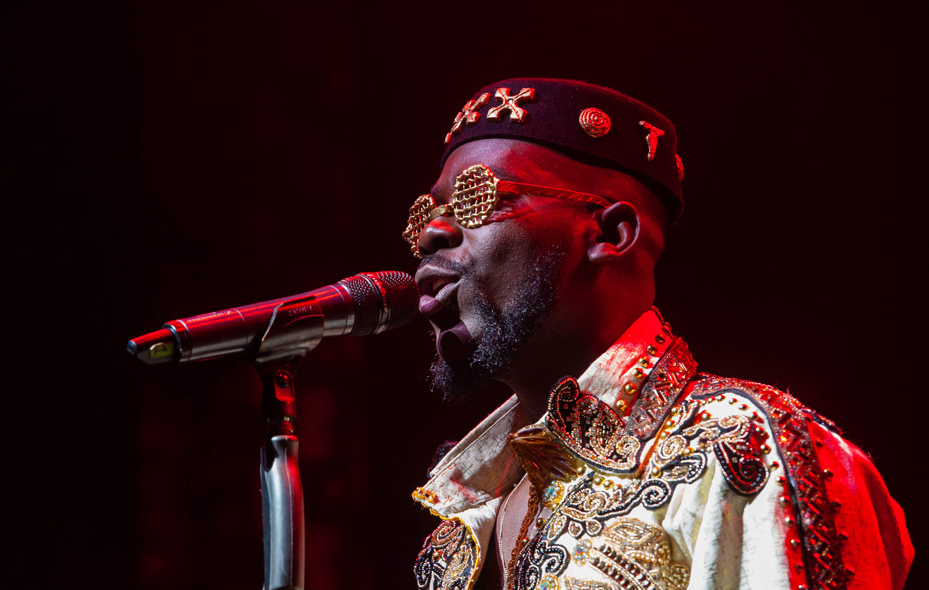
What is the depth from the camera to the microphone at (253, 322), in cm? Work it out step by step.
Opposite edges: (142, 361), (418, 293)
Real size across the line of sight ≈ 22.2 cm
Apparent size = sqrt((418 - 142)^2 + (361 - 293)^2) = 284 px
Focal length ≈ 4940 px
Distance from the camera = focal length * real size / apparent size = 4940 * 22.2 / 284 = 386.2 cm
